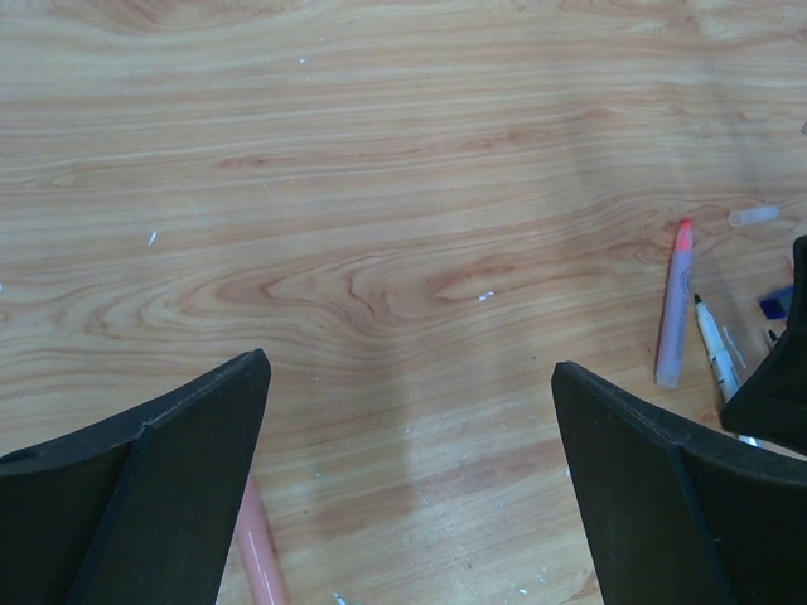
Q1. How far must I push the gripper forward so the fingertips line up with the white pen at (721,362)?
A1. Something like 3 in.

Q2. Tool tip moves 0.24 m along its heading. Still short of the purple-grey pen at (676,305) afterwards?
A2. no

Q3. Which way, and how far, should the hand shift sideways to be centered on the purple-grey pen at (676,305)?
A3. Close to 6 in to the right.

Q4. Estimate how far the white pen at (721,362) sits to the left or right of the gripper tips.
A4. Should be 7 in to the right.

